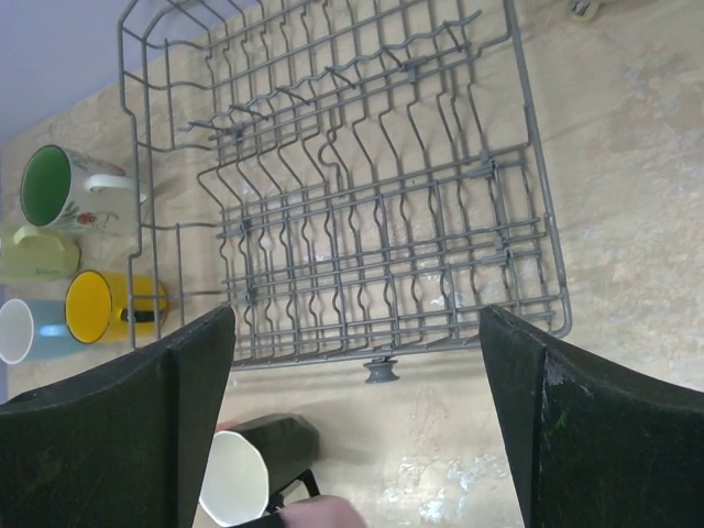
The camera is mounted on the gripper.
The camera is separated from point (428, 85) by 17.4 inches.
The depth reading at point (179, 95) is 23.3 inches.
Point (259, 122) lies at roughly 20.8 inches from the camera.
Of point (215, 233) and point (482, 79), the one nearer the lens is point (482, 79).
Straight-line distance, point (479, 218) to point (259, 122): 11.6 inches.
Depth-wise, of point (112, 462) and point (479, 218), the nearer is point (112, 462).
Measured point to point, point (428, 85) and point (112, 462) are 17.5 inches apart.
